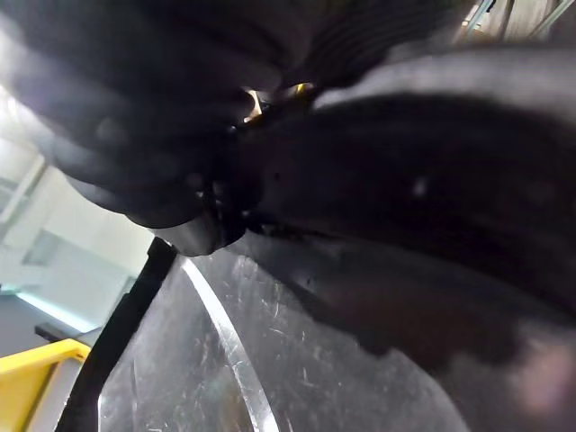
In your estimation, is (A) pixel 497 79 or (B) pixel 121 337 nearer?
(A) pixel 497 79

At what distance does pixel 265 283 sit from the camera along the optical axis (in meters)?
0.089

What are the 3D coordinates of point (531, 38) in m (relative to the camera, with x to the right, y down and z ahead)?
(0.068, -0.051, 0.073)

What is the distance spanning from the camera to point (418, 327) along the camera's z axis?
62 mm

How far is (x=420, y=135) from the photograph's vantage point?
2.48 inches

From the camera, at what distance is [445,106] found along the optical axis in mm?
60

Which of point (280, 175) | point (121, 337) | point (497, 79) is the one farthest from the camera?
point (121, 337)

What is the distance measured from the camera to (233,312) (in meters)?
0.097

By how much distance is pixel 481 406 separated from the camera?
52 millimetres

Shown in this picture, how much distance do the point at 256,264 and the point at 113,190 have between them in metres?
0.051

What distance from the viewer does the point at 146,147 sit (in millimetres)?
48

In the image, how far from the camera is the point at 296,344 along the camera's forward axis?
0.076 metres

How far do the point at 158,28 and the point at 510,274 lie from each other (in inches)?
3.04

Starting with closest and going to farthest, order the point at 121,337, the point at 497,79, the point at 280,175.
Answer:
the point at 497,79, the point at 280,175, the point at 121,337

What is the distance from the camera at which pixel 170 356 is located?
0.143 m

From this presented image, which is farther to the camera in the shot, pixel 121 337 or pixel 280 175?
pixel 121 337

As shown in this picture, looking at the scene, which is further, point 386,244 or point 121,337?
point 121,337

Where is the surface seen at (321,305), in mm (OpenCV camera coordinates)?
(11, 22, 76)

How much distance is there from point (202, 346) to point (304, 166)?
7.7 cm

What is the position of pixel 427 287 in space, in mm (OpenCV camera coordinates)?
(34, 14, 64)

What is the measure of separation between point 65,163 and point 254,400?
0.075 meters

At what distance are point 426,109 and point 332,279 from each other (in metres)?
0.047

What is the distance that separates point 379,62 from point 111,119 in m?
0.057
